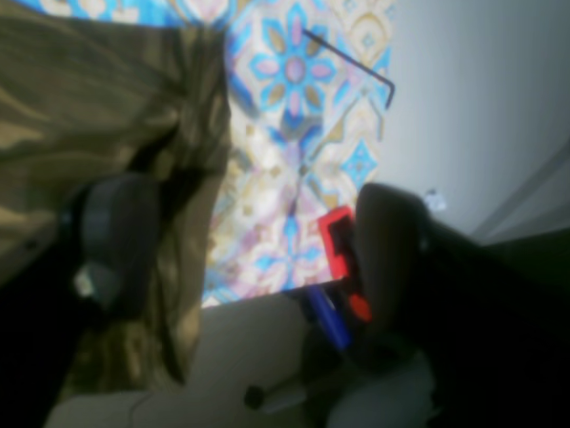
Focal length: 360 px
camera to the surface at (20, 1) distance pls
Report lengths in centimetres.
14.8 centimetres or so.
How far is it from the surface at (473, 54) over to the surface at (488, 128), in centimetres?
~7.0 centimetres
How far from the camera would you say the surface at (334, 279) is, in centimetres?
It's 28.8 centimetres away.
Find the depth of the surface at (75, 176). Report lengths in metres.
Its depth is about 0.169 metres.
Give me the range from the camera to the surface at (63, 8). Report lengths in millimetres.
Looks like 157 millimetres.
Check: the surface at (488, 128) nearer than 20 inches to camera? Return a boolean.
true
